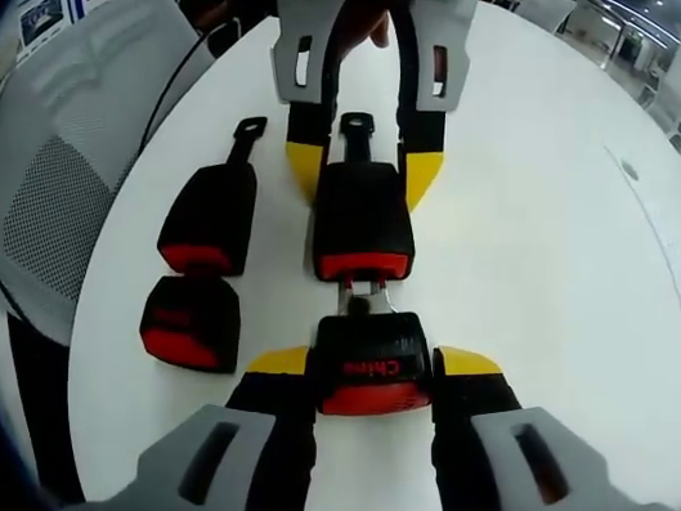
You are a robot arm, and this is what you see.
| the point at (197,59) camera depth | 28.4 centimeters |
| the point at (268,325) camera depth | 14.1 centimeters |
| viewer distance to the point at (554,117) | 24.3 centimeters |
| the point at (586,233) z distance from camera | 17.0 centimeters |
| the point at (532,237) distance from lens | 16.8 centimeters |
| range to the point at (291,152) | 13.9 centimeters |
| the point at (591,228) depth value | 17.3 centimeters |
